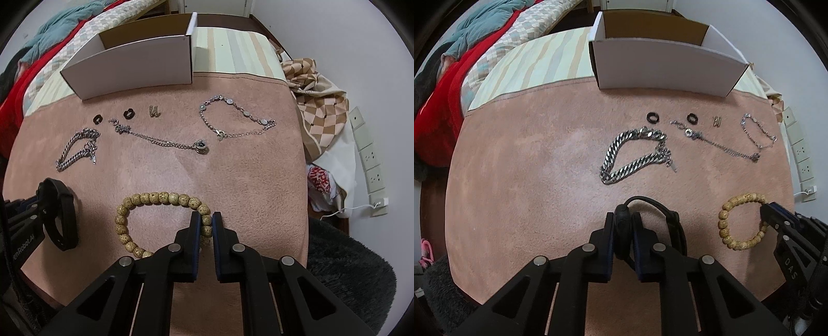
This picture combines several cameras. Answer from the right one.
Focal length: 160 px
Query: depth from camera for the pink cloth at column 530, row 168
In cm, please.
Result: It's 14.6 cm away.
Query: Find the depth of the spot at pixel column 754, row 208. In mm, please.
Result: The spot at pixel column 754, row 208 sits about 133 mm away.
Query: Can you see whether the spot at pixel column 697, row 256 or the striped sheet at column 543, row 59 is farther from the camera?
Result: The more distant is the striped sheet at column 543, row 59.
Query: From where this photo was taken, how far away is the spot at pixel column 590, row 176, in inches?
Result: About 5.7 in from the camera.
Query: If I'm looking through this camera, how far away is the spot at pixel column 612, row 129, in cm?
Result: About 15.7 cm.
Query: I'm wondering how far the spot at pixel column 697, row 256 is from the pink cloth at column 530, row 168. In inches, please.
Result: The distance is about 7.4 in.
